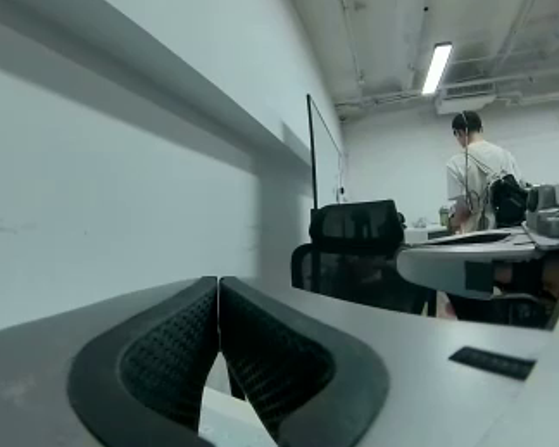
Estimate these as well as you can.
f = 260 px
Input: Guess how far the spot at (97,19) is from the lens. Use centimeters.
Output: 31.5 cm
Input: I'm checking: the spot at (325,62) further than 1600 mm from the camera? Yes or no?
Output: Yes
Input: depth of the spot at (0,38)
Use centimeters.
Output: 21.0 cm
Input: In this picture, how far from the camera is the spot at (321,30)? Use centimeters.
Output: 230.2 cm
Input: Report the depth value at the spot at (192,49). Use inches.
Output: 20.7 in
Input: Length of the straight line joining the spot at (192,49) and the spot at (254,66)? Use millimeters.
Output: 445 mm
